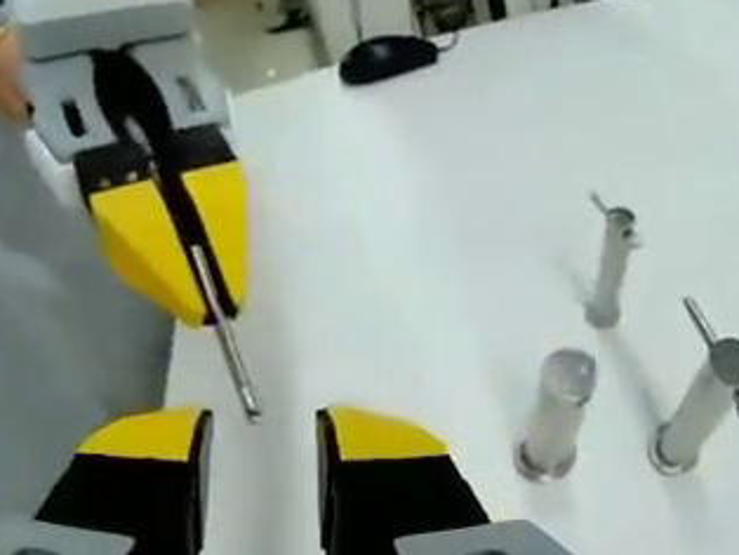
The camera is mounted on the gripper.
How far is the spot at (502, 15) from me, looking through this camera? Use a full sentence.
The distance between the lens and the spot at (502, 15) is 81.9 cm.
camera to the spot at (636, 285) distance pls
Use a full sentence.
The spot at (636, 285) is at a depth of 24.2 cm.
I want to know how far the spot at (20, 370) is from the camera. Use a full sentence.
The range from the camera to the spot at (20, 370) is 20.8 cm.
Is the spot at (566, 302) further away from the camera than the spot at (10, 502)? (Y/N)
Y
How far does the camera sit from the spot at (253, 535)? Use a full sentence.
The depth of the spot at (253, 535) is 18.7 cm.
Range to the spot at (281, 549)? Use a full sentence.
Relative to the camera, the spot at (281, 549) sits at a depth of 18.1 cm.
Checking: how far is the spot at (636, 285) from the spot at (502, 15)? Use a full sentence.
The 3D distance between the spot at (636, 285) and the spot at (502, 15) comes to 76.0 cm.
